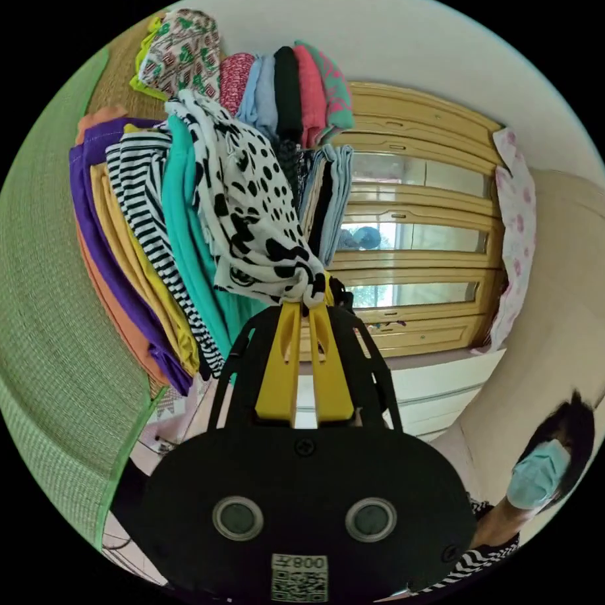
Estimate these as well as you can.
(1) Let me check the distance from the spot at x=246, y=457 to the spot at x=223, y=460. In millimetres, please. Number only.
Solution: 8
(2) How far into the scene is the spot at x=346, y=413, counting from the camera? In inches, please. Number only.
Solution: 2.4
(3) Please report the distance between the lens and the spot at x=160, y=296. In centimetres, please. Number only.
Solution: 20.7
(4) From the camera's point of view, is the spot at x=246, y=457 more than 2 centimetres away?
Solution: Yes.
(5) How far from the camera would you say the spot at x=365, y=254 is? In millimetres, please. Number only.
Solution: 1010
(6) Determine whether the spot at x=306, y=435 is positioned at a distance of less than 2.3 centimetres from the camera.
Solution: No.
